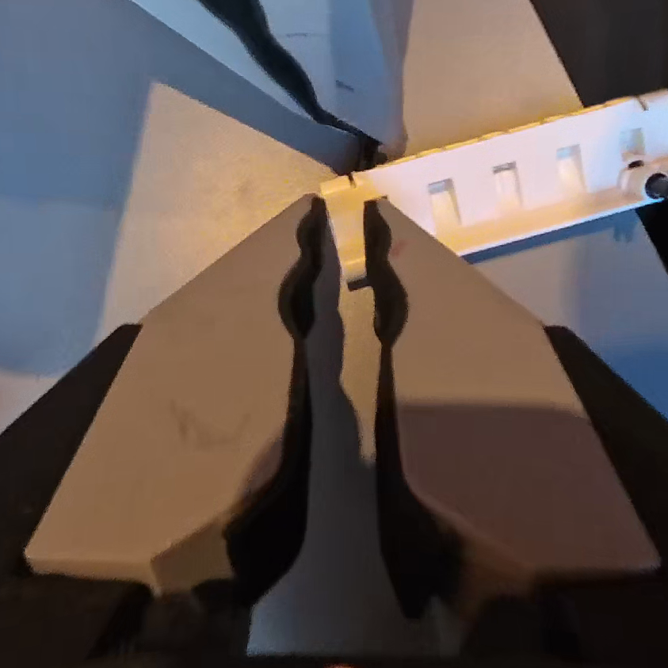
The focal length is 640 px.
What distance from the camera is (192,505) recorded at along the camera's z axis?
0.072 metres

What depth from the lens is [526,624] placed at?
0.201 ft

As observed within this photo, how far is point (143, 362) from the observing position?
8.9 centimetres

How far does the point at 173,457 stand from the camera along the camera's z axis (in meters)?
0.077

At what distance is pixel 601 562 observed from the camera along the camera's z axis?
67mm

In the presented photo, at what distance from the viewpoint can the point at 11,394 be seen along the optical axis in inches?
6.24

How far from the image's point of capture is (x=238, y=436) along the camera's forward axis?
0.261ft

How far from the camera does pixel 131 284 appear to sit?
15.9 centimetres

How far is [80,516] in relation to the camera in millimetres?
72
